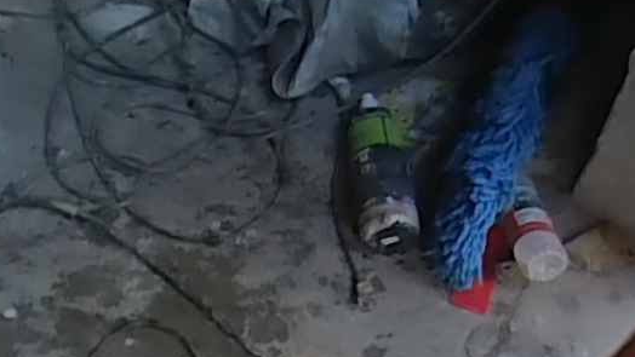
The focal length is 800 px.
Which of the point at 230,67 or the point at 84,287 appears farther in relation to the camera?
the point at 230,67

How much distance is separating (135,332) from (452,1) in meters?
0.709

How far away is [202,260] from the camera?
3.611 ft

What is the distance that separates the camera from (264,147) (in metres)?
1.214

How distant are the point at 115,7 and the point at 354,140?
0.525 metres

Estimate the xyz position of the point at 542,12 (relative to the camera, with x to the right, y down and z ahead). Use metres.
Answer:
(0.364, -0.270, 1.288)

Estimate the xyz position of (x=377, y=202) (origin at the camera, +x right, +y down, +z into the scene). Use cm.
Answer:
(8.0, 3.2, 106.5)

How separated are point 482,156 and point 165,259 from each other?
0.452 meters

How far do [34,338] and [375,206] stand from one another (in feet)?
1.557

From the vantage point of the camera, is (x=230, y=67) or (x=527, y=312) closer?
(x=527, y=312)

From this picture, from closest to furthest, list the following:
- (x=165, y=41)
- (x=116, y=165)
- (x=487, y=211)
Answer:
(x=487, y=211), (x=116, y=165), (x=165, y=41)

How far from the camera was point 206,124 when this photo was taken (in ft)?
4.053

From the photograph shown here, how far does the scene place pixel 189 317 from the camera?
41.02 inches

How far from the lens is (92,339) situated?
3.379ft

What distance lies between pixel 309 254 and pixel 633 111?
46.3 centimetres

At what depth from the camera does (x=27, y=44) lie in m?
1.307

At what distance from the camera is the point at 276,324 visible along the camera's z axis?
1049mm

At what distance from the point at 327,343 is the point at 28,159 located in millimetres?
528

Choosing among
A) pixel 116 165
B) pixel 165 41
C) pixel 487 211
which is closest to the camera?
pixel 487 211

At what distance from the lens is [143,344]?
1.021 metres

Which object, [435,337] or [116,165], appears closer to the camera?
[435,337]

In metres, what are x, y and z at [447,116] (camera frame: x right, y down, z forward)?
(0.202, -0.096, 1.235)

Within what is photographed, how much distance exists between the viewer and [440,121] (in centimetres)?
122.9
